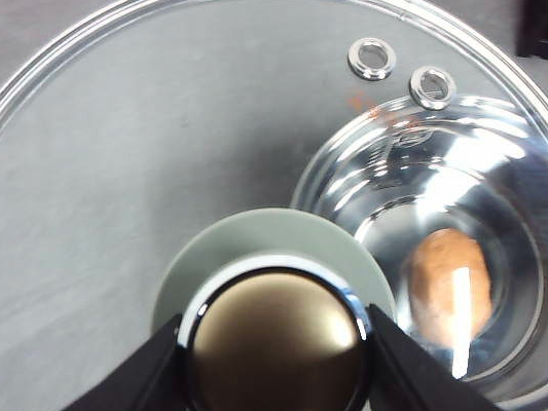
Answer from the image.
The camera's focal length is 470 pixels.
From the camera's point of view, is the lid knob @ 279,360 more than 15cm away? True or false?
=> false
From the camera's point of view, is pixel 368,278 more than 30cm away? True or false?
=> false
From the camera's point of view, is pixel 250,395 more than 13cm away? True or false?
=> false
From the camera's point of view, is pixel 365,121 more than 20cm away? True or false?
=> true
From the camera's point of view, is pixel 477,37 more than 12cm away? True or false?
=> true
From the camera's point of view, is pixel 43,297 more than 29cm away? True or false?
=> true
